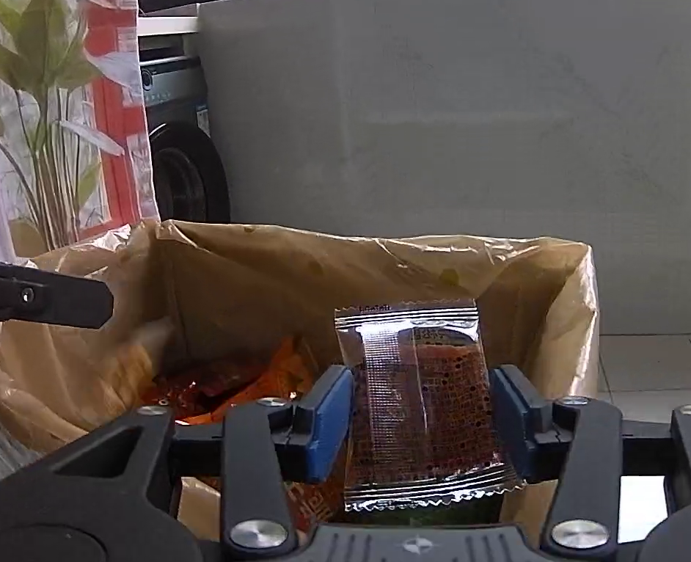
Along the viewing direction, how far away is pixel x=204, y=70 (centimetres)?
145.8
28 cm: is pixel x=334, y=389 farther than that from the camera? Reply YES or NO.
NO
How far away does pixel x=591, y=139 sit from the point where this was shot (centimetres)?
128.3
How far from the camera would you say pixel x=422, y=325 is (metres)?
0.144
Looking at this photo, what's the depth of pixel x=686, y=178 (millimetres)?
1253
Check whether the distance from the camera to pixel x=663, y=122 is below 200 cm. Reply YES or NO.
YES
